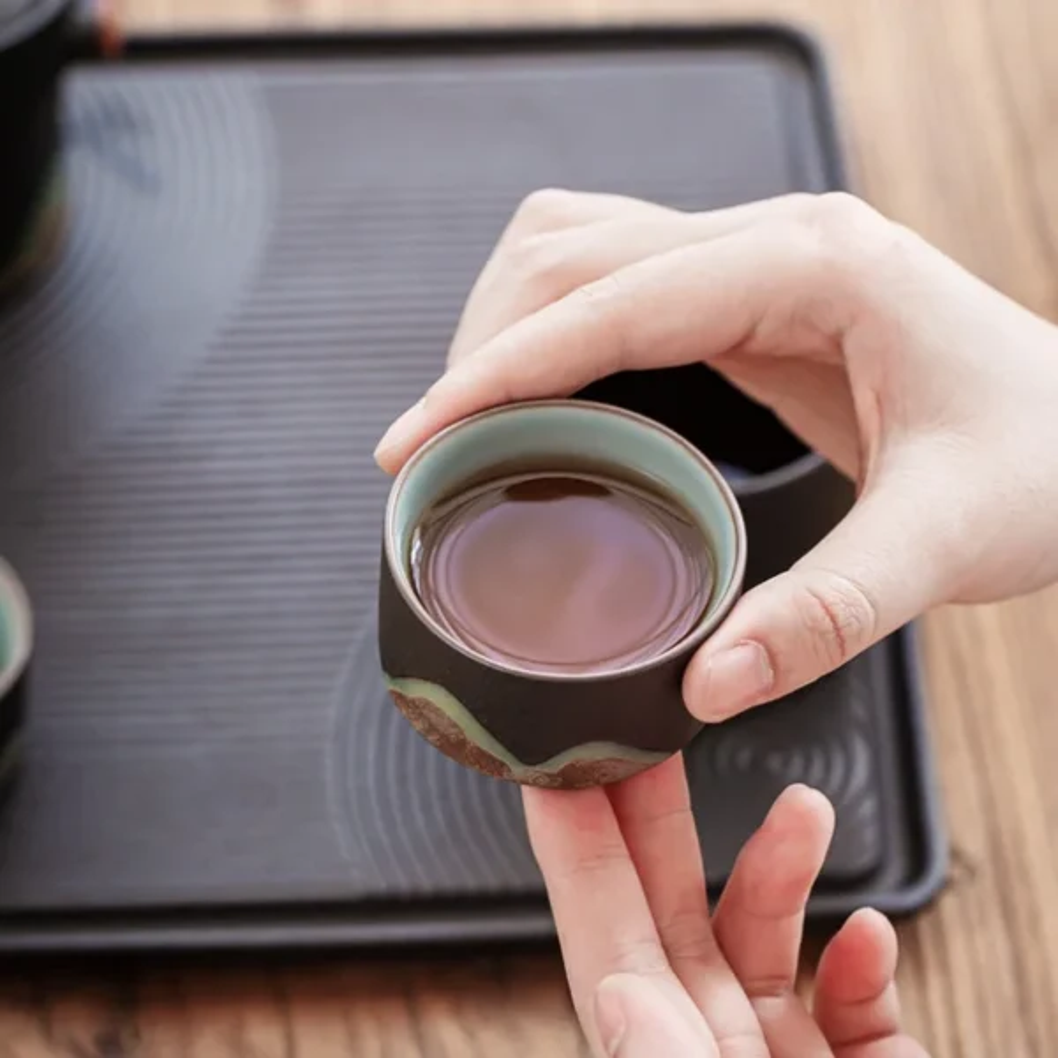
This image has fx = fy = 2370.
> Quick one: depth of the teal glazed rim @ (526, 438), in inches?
~17.5 inches
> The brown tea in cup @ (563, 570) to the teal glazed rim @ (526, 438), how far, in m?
~0.026 metres
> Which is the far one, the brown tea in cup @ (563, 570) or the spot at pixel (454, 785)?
the spot at pixel (454, 785)
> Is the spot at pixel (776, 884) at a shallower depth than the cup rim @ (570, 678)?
no
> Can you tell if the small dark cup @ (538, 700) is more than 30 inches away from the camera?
no
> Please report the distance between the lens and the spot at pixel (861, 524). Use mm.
~436 millimetres
